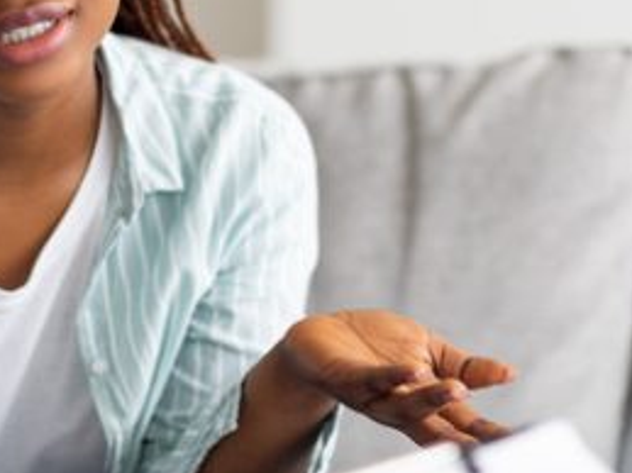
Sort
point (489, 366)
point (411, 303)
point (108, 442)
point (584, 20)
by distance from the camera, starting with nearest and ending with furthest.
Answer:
point (489, 366) < point (108, 442) < point (411, 303) < point (584, 20)

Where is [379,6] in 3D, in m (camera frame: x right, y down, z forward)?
(0.08, -0.29, 3.11)

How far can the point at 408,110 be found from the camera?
1982 mm

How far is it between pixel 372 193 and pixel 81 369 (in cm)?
40

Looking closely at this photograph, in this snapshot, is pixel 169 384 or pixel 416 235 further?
pixel 416 235

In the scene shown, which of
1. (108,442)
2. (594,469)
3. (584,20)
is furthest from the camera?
(584,20)

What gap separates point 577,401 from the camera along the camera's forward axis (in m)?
1.97

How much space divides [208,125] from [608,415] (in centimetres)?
50

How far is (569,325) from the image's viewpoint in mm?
1955

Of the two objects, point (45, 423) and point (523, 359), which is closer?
point (45, 423)

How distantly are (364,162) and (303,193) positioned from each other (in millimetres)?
283

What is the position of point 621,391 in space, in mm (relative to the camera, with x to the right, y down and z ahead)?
(244, 125, 2002)

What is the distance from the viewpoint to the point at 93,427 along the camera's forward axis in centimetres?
164

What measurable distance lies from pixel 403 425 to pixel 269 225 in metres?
0.27

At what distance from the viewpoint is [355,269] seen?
193 cm

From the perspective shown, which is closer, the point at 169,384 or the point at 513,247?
the point at 169,384

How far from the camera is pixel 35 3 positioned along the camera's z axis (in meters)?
1.50

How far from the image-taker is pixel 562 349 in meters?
1.95

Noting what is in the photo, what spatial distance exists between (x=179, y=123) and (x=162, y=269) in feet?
0.36

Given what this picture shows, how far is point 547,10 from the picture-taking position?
312 centimetres

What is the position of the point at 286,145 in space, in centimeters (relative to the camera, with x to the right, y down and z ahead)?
(-2, -6, 168)

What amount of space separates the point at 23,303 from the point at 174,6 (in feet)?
0.91

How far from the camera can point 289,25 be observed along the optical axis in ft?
10.2
